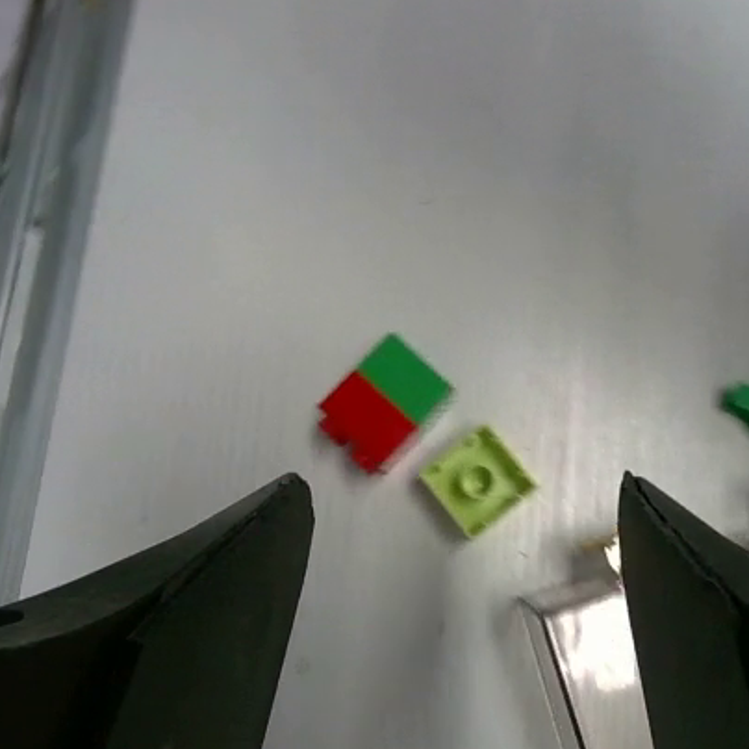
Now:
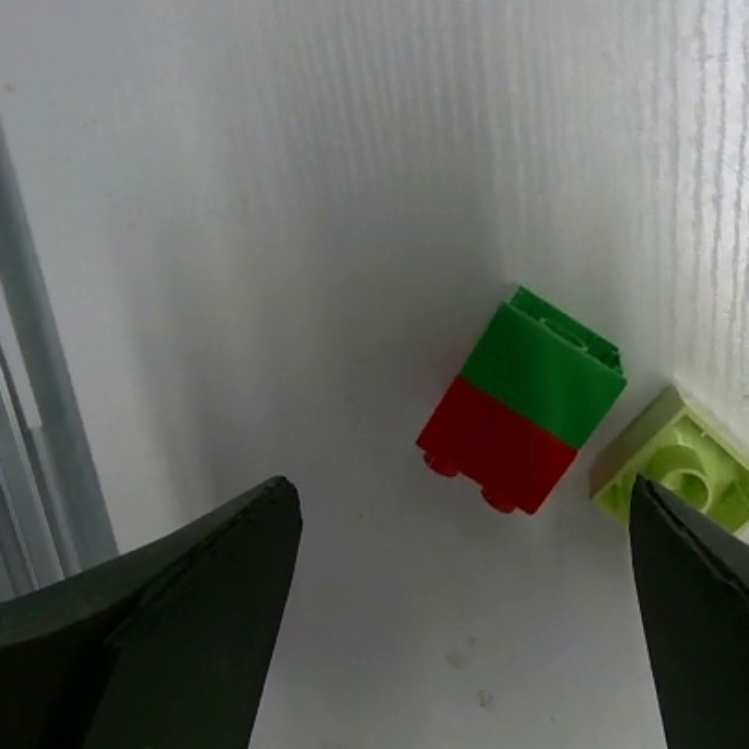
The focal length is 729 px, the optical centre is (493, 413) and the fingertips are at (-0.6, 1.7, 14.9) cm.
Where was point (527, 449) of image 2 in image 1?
[388, 418]
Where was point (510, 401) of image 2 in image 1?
[384, 391]
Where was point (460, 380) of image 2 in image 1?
[356, 373]
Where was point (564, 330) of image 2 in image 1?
[420, 358]
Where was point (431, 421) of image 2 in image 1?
[332, 394]
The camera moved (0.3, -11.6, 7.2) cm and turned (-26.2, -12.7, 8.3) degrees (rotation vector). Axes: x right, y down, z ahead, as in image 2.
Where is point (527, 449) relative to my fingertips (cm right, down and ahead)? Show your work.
Match in image 1: (388, 418)
Lens distortion: small
Without the rotation = (388, 418) rotated by (26.2, 12.7, -8.3) degrees = (526, 67)
Parallax in y = 67 - 449 = -382 px
Pixels from centre = 67 - 413 = -346 px
Depth = (focal length * move down - pixels from centre * move ahead) / parallax = (729 * (-11.6) - (-346) * 7.2) / (-382) = (-8456.4 - (-2491.2)) / (-382) = -5965.2 / (-382) = 15.6 cm
Right of the camera = (x - centre x) * depth / focal length = (527 - 493) * 15.6 / 729 = 0.7 cm
Down from the camera = (y - centre y) * depth / focal length = (449 - 413) * 15.6 / 729 = 0.8 cm
From the fingertips = (right, down, depth) - fingertips = (0.7, 0.8, 15.6) - (-0.6, 1.7, 14.9) = (1.3, -0.9, 0.7) cm
Between the fingers? maybe
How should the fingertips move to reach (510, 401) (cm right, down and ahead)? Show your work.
Match in image 1: (384, 391)
Lens distortion: small
Without the rotation = (384, 391) rotated by (26.2, 12.7, -8.3) degrees = (517, 35)
Parallax in y = 35 - 401 = -366 px
Pixels from centre = 35 - 413 = -378 px
Depth = (focal length * move down - pixels from centre * move ahead) / parallax = (729 * (-11.6) - (-378) * 7.2) / (-366) = (-8456.4 - (-2721.6)) / (-366) = -5734.8 / (-366) = 15.7 cm
Right of the camera = (x - centre x) * depth / focal length = (510 - 493) * 15.7 / 729 = 0.4 cm
Down from the camera = (y - centre y) * depth / focal length = (401 - 413) * 15.7 / 729 = -0.3 cm
From the fingertips = (right, down, depth) - fingertips = (0.4, -0.3, 15.7) - (-0.6, 1.7, 14.9) = (1.0, -2.0, 0.8) cm
Between the fingers? no
